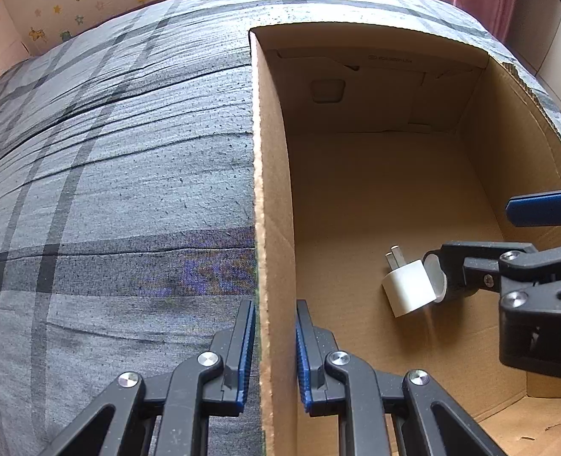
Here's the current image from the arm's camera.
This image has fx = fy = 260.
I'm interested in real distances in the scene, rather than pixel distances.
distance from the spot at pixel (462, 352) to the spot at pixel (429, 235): 0.098 metres
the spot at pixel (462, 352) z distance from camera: 0.147 metres
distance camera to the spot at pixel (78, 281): 0.185 metres
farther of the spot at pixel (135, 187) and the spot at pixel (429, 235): the spot at pixel (135, 187)
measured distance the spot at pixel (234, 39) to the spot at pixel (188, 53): 0.080 metres
